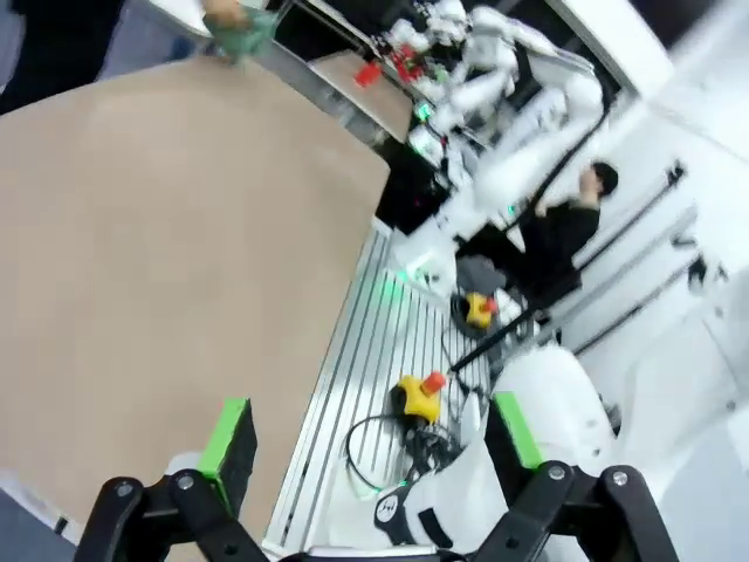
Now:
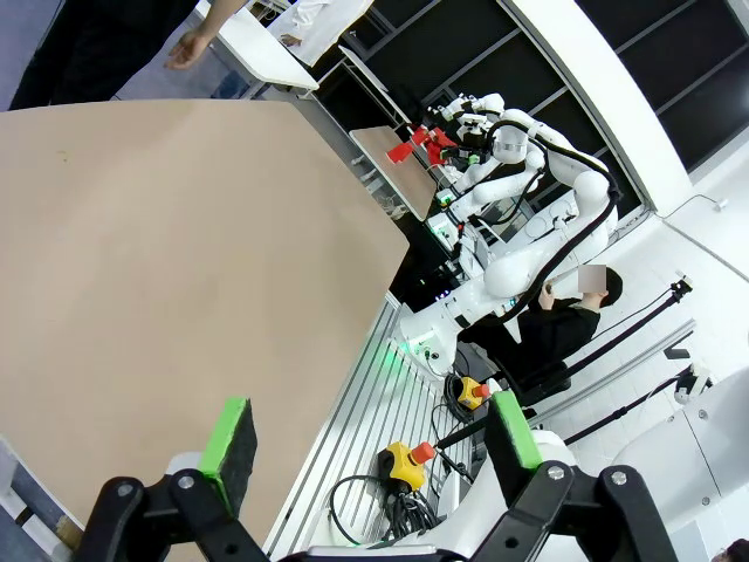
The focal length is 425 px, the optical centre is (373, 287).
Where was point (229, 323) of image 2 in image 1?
[202, 291]
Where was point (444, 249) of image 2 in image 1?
[431, 167]
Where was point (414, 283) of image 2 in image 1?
[411, 205]
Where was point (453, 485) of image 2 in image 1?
[473, 408]
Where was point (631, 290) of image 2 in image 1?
[627, 181]
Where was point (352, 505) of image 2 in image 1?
[371, 448]
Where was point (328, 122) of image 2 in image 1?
[287, 61]
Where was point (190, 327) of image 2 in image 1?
[160, 305]
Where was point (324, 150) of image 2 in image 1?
[283, 91]
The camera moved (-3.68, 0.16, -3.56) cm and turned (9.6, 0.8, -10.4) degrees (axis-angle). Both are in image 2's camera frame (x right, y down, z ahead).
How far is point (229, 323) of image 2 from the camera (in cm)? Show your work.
In image 1: (202, 291)
Lens distortion: too large to triangulate
Depth ≈ 51.8 cm
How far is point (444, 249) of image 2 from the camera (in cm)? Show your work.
In image 1: (431, 167)
Lens distortion: small
With the camera's turn undone = (431, 167) rotated by (-9.6, -0.8, 10.4) degrees = (437, 252)
Shift in x = 437 − 444 = -7 px, too small to triangulate
Depth ≈ 235.9 cm
